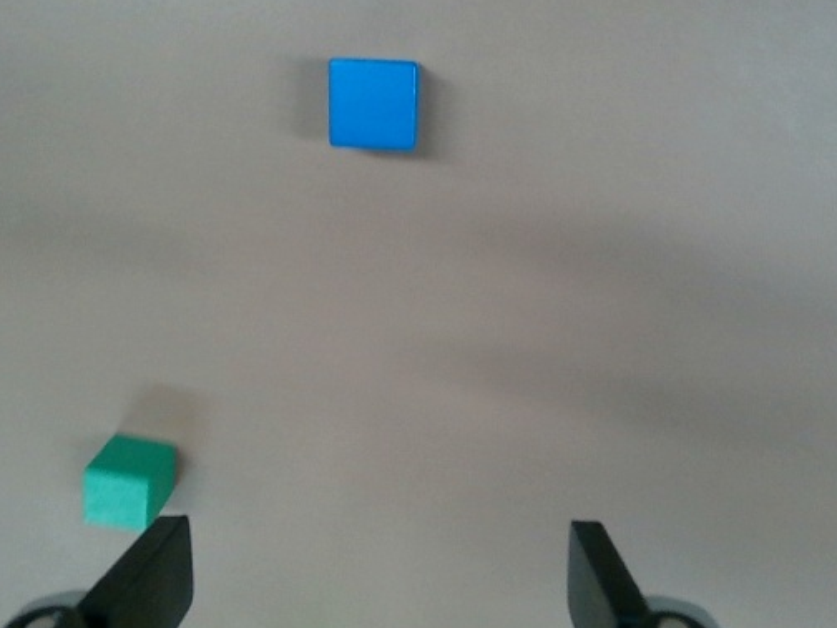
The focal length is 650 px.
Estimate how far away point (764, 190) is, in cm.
42.1
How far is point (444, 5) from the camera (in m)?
0.39
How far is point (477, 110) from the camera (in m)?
0.41
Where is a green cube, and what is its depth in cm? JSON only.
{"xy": [130, 480], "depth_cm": 47.1}
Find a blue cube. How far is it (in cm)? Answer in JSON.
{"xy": [376, 102], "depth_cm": 36.4}
